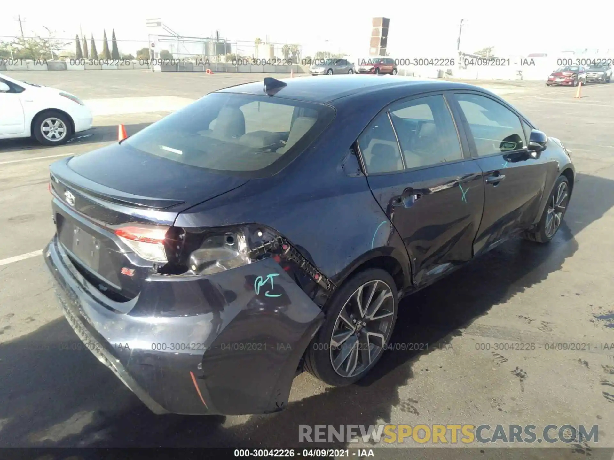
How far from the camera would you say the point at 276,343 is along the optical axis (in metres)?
2.15

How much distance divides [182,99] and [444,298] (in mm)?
16481

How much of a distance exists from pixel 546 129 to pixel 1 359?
1386 centimetres

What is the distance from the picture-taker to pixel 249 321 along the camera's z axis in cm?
204

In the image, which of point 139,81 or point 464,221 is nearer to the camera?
point 464,221

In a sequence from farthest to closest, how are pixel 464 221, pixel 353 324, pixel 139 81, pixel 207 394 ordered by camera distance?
1. pixel 139 81
2. pixel 464 221
3. pixel 353 324
4. pixel 207 394

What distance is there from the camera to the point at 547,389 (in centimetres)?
284

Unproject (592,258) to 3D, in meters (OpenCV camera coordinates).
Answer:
(2.99, 0.30, 4.73)

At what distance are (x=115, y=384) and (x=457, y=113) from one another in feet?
9.83

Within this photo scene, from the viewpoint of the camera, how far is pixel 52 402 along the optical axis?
102 inches

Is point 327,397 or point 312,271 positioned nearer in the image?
point 312,271

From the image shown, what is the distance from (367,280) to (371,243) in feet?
0.76

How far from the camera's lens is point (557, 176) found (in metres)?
4.58

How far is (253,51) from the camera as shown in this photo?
173 ft

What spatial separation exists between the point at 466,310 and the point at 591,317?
40.1 inches

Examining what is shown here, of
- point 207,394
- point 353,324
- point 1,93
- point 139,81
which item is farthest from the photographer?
point 139,81

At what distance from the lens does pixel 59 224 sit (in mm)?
2760

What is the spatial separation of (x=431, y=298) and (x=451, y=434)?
1499 millimetres

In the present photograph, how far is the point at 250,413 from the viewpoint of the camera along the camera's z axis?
7.15ft

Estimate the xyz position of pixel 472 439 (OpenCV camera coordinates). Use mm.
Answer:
(904, 1148, 2469)

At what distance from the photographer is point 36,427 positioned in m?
2.41

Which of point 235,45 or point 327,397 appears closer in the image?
point 327,397

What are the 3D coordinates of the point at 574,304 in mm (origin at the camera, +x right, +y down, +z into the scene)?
(2279, 640, 3846)
